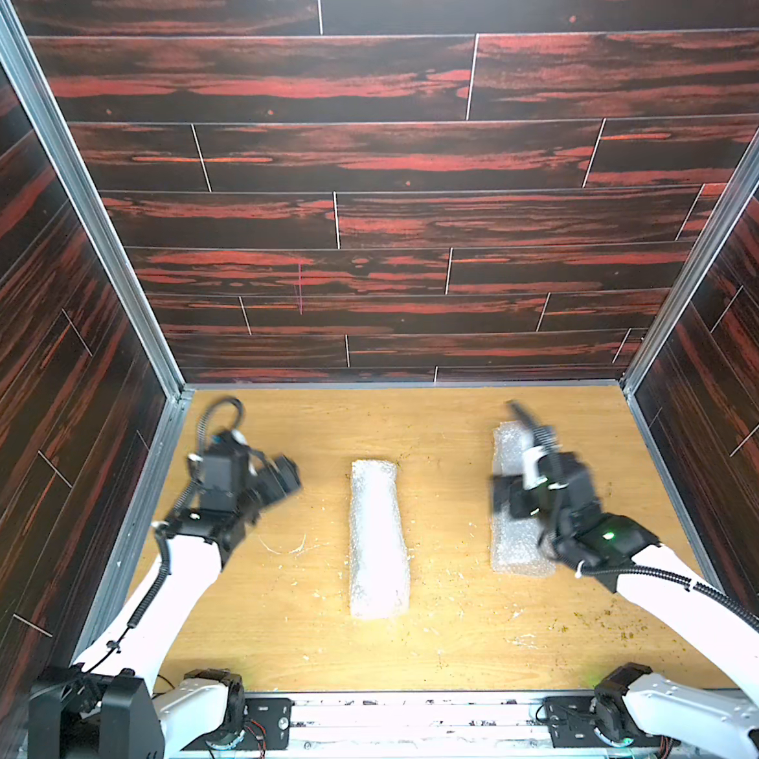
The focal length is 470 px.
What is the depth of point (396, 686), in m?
0.79
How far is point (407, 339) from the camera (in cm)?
113.6
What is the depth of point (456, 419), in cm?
116.9
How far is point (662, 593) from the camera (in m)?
0.50
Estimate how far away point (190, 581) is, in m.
0.57
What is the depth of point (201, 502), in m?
0.64
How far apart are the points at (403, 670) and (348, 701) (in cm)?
10.3
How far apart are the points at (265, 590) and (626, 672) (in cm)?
61.1
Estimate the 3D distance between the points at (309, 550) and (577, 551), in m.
0.53
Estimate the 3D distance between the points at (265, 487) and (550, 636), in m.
0.56
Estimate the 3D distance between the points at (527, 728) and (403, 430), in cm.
63.5
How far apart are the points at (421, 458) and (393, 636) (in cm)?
39.2
